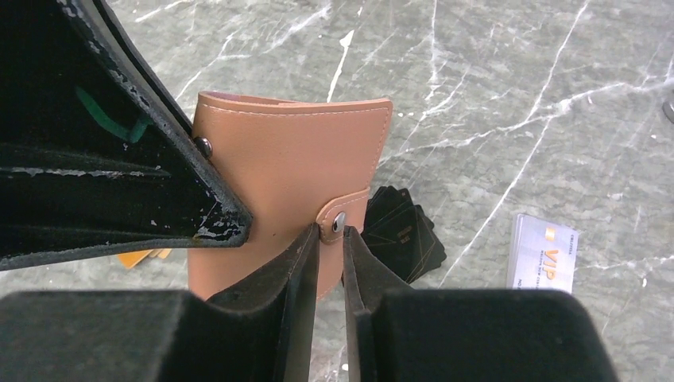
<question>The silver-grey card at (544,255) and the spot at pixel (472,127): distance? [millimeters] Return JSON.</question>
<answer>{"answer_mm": 134}</answer>
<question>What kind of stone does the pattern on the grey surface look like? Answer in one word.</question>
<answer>Marble</answer>
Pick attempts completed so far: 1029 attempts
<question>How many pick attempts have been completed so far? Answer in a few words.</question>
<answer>1029 attempts</answer>
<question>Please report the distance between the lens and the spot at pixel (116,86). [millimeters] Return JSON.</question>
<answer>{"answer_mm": 79}</answer>
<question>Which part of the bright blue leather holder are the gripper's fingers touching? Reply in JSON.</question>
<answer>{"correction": "the holder is tan, not bright blue", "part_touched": "the small tab with the snap"}</answer>
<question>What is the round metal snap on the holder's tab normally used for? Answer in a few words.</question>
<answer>Fastening the holder shut</answer>
